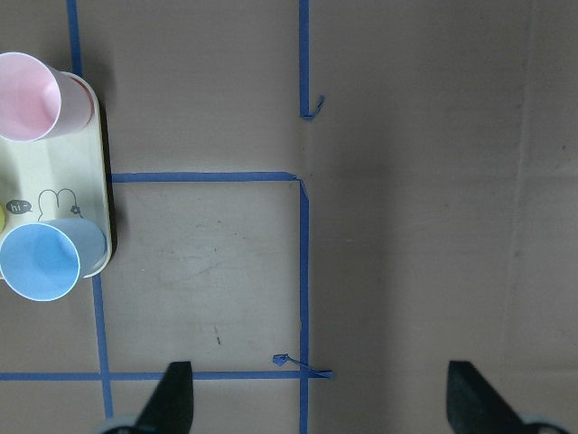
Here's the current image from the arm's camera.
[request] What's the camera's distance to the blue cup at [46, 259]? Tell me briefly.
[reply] Maybe 44.9 cm.
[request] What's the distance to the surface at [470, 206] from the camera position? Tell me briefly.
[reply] Somewhere near 47.4 cm.
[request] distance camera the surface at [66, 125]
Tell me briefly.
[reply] About 40.1 cm.
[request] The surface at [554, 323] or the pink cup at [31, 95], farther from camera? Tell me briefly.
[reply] The surface at [554, 323] is deeper.
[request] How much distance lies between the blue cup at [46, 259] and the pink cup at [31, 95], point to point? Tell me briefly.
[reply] 17.2 cm or so.
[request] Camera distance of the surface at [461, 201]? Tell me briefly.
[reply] It's about 47.3 cm away.
